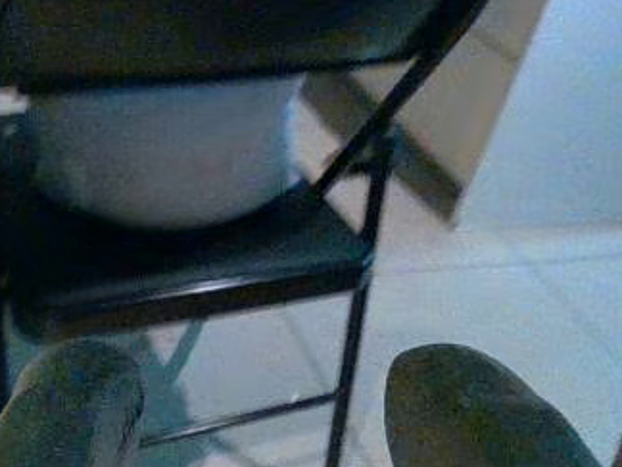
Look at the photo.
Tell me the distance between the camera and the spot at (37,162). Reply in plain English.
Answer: Close to 77.0 cm.
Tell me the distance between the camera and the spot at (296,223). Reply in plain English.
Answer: Close to 83.5 cm.
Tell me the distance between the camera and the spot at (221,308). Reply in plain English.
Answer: Close to 76.9 cm.
